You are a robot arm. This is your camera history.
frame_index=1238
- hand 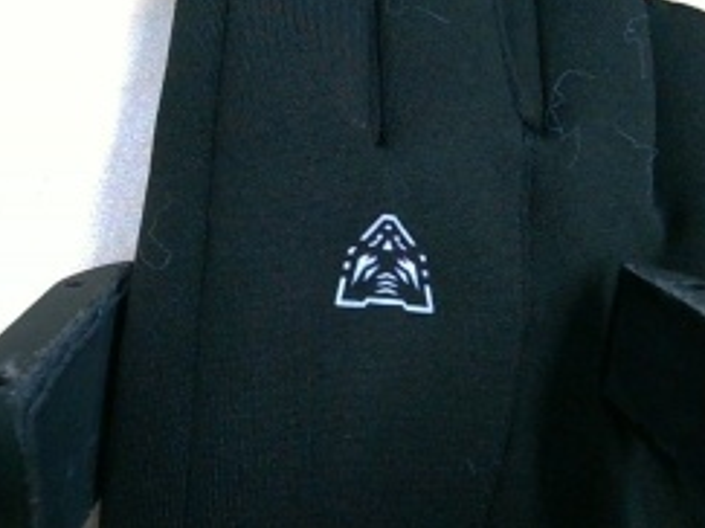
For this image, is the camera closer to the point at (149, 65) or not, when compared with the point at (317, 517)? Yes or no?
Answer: no
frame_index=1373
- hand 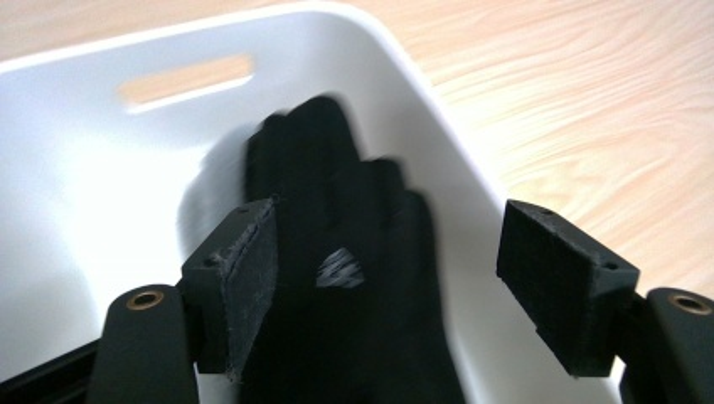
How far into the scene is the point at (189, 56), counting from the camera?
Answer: 7.4 inches
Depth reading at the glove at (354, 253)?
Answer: 6.6 inches
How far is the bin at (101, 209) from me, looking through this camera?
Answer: 9.0 inches
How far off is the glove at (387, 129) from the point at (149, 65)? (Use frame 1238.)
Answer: 2.1 inches
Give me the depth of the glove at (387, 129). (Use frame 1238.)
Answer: 3.9 inches
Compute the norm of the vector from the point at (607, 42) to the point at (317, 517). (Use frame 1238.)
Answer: 3.8 inches
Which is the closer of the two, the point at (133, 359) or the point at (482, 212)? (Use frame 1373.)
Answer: the point at (133, 359)
